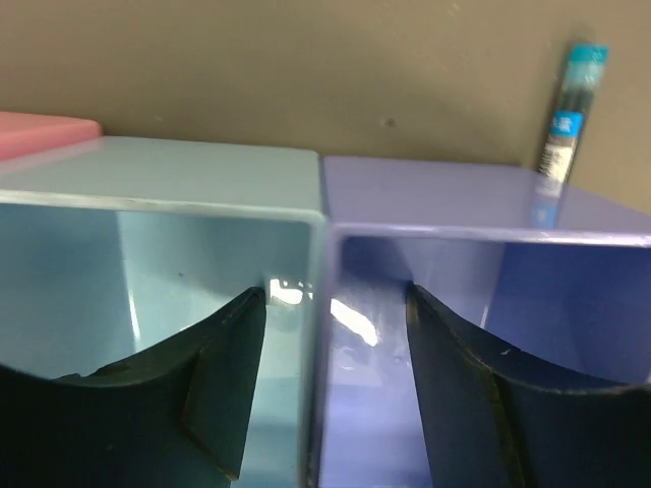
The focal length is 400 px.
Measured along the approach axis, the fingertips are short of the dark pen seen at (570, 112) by 3.1 cm.
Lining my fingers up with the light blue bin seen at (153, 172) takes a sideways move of 4.1 cm left.
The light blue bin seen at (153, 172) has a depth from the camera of 9.0 cm.
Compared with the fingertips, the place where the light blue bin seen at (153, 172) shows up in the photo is higher.
